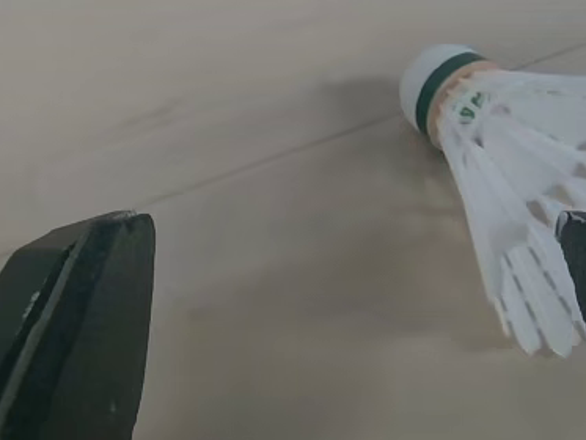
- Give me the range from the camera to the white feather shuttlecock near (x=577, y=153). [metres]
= 0.149
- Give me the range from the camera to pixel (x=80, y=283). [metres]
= 0.071
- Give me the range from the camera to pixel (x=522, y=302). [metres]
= 0.126
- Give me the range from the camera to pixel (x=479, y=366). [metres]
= 0.130
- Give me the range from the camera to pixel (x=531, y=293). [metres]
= 0.125
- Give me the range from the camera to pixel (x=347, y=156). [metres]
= 0.170
